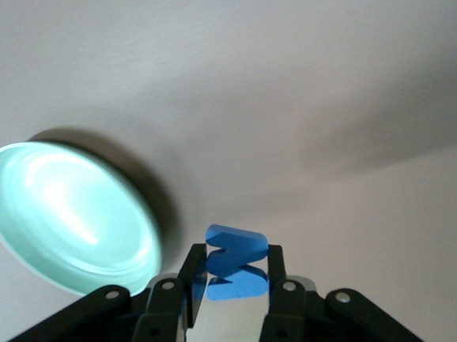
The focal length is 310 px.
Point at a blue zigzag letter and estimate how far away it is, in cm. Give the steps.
Location: (235, 240)
Opposite edges: (236, 229), (238, 298)
Apparent size = √((238 - 236)² + (298 - 229)²) = 69 px
Real size ≈ 3.3 cm
Depth = focal length × real size / apparent size = 310 × 3.3 / 69 = 14.8 cm
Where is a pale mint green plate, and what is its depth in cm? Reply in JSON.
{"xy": [70, 215], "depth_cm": 33.1}
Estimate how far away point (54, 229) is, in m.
0.348
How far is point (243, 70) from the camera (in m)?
0.225
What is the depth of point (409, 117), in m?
0.214
